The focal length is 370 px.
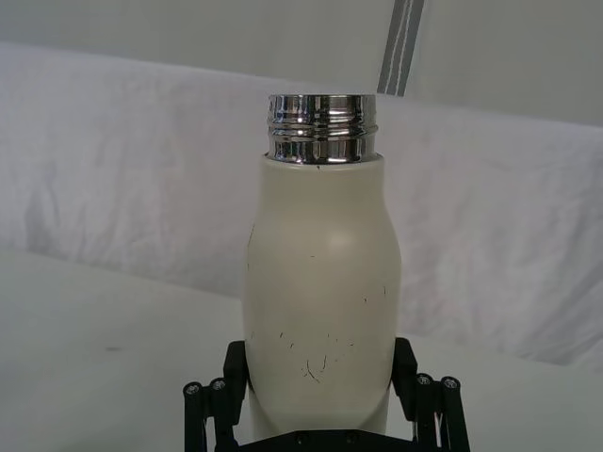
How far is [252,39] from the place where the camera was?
72.2cm

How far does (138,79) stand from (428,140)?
42.7 centimetres

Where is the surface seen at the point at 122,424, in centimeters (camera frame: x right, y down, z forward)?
(-15.2, 16.1, 30.6)

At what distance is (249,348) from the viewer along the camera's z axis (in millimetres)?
150

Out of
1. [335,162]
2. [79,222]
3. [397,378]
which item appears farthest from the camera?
[79,222]

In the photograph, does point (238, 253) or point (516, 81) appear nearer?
point (238, 253)

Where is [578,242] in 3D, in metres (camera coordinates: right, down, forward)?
(0.375, 0.015, 0.503)

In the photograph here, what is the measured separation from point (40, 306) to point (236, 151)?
0.322 m

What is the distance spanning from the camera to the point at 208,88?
1.738 feet

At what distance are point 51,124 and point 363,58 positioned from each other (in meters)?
0.548

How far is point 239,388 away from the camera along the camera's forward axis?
150mm

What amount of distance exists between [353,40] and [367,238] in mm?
673

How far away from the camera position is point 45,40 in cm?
77.4

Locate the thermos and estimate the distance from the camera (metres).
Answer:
(320, 283), 0.126 metres

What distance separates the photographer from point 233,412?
14.4 cm

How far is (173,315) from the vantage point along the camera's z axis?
1.562 feet

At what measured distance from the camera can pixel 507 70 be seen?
0.663 m

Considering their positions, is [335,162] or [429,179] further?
[429,179]
